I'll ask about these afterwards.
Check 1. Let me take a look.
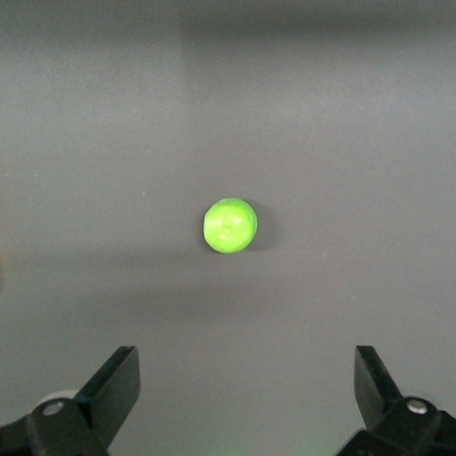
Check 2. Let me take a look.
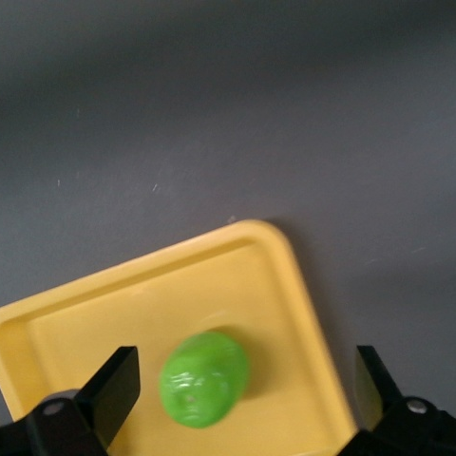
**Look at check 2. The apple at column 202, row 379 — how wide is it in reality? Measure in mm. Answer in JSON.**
{"estimate_mm": 79}

